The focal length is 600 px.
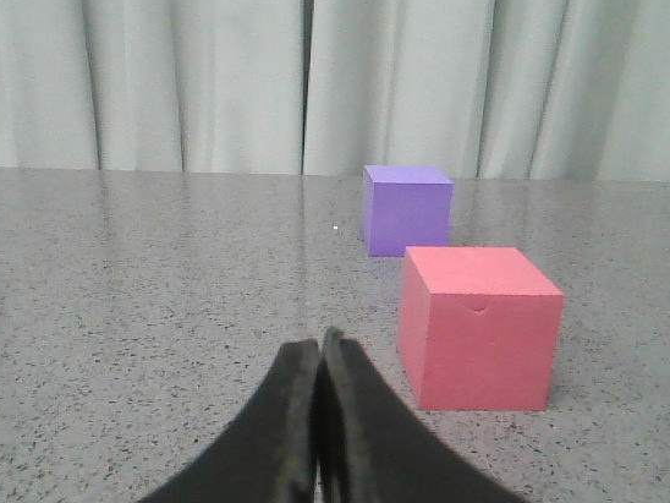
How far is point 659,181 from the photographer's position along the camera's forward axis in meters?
0.75

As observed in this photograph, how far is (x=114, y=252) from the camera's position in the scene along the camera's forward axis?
460 mm

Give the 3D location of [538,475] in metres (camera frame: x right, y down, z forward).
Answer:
(0.081, 0.089, 0.245)

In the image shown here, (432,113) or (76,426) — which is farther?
(432,113)

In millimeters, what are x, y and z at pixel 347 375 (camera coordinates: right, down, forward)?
(2, 21, 102)

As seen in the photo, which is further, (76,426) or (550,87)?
(550,87)

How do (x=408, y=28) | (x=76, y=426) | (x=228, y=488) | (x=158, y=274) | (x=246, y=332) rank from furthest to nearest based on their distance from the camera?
(x=408, y=28) → (x=158, y=274) → (x=246, y=332) → (x=76, y=426) → (x=228, y=488)

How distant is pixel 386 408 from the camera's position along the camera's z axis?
0.09m

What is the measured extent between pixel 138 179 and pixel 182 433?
1.556 feet

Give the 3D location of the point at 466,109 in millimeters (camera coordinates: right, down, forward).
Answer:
(152, -165, 699)

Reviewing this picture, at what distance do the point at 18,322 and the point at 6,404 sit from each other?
85 millimetres

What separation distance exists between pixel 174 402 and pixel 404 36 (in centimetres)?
52.6

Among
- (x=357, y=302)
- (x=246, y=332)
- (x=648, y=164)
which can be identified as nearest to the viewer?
(x=246, y=332)

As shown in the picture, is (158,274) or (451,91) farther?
(451,91)

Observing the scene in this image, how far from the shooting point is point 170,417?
0.27 meters

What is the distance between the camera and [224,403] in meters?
0.28

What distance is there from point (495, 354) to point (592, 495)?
0.215 feet

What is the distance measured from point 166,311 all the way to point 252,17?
415 millimetres

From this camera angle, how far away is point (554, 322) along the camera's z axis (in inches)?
10.58

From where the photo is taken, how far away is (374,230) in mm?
461

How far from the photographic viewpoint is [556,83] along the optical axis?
0.70 metres

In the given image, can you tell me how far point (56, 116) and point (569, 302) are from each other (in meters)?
0.58

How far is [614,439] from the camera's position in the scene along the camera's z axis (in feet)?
0.88
